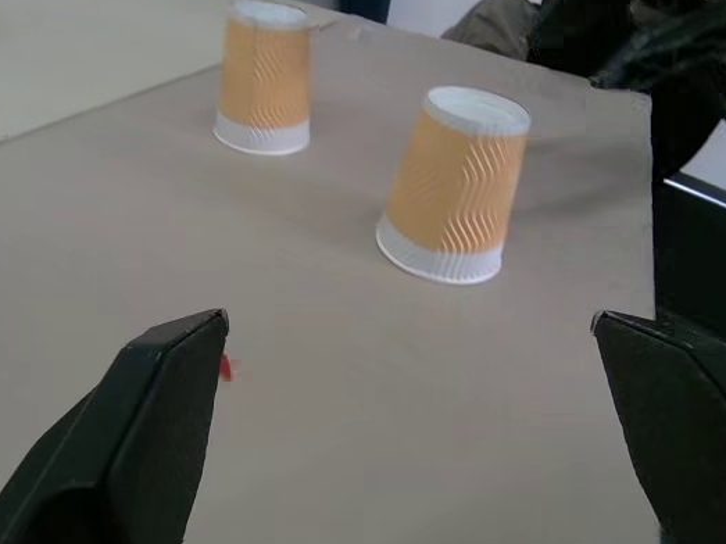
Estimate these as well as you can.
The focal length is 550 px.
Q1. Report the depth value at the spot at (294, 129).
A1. Roughly 15.1 in.

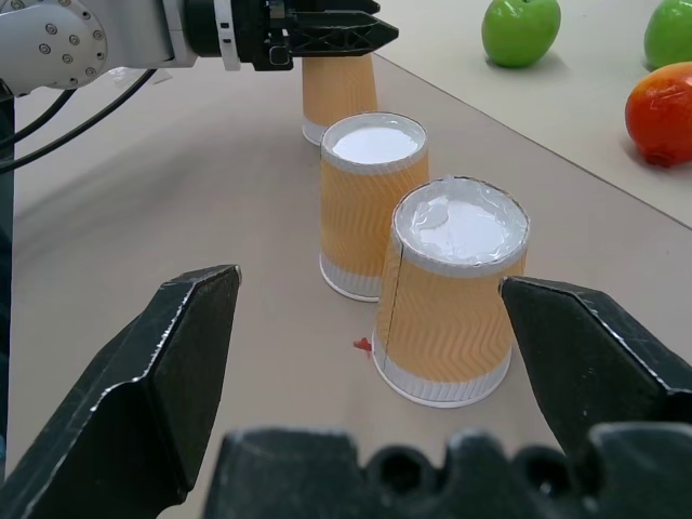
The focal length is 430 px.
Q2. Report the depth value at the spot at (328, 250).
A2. Roughly 9.6 in.

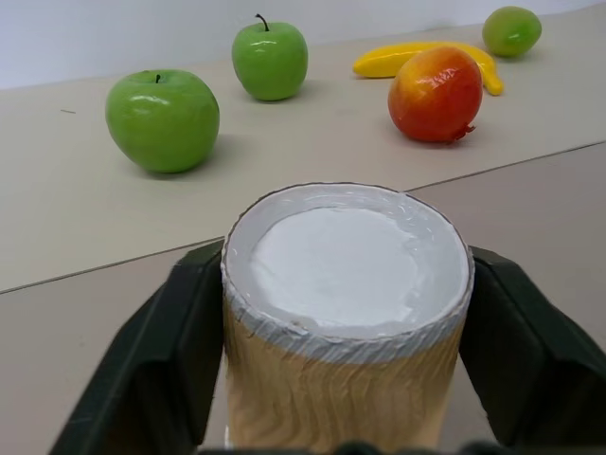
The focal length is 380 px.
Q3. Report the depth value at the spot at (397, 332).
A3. Roughly 2.5 in.

